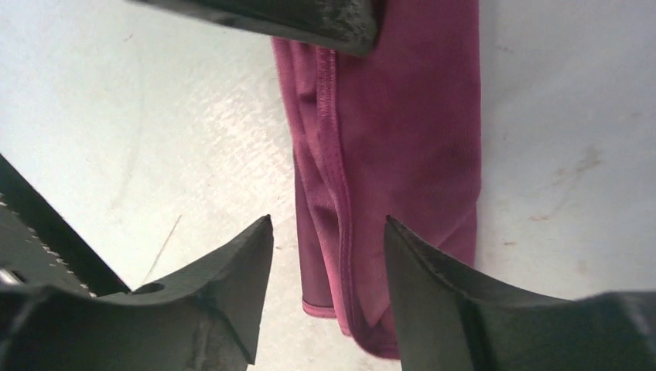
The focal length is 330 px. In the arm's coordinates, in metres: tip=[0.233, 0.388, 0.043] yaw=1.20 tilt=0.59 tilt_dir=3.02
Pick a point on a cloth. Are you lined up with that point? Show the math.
Cloth: pixel (384, 108)
Going straight down, the gripper lands at: (331, 212)
Error right in the picture ≈ 0.023 m
Error up in the picture ≈ 0.050 m
Picture right, in the arm's axes = (cos(yaw), sin(yaw)) = (cos(1.20), sin(1.20)) = (0.362, 0.932)
Picture up, in the arm's axes = (-sin(yaw), cos(yaw)) = (-0.932, 0.362)
Move = error right × picture right + error up × picture up = 0.023 × (0.362, 0.932) + 0.050 × (-0.932, 0.362) = (-0.038, 0.040) m
Target = tip + move = (0.233, 0.388) + (-0.038, 0.040) = (0.195, 0.428) m
Length of the move = √((-0.038)² + 0.040²) = 0.055 m
Lined up (within 0.02 m)? 0.055 ≥ 0.02, so no
